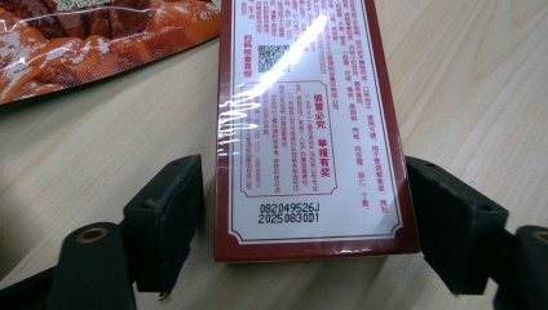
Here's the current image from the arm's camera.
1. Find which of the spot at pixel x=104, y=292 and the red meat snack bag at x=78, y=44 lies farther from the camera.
red meat snack bag at x=78, y=44
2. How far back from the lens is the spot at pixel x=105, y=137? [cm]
11.7
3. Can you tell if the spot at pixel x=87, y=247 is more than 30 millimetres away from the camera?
Yes
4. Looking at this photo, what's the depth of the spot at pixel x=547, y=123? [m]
0.120
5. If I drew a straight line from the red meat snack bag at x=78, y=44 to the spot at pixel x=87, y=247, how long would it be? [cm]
9.8
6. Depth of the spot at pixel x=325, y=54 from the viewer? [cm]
9.9
